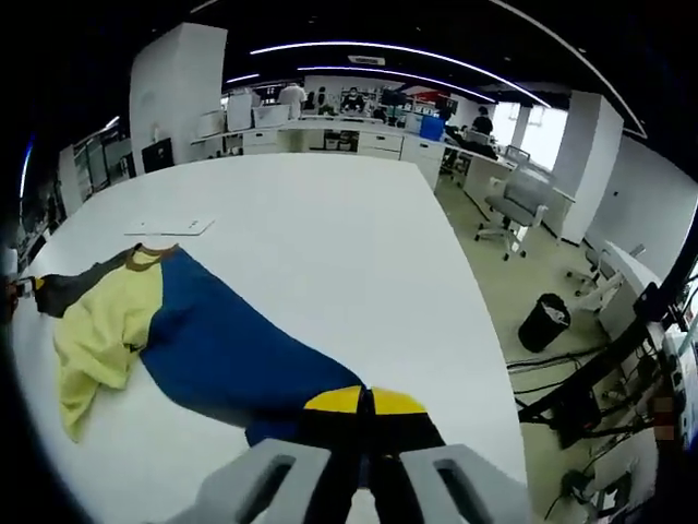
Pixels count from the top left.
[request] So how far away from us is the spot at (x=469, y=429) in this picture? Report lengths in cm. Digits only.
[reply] 15.5
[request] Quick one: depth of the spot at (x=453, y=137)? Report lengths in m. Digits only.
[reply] 1.893
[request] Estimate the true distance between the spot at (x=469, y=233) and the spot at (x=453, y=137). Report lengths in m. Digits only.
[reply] 1.030
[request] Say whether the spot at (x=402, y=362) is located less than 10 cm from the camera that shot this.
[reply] Nope.
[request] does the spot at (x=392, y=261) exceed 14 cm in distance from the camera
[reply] Yep.
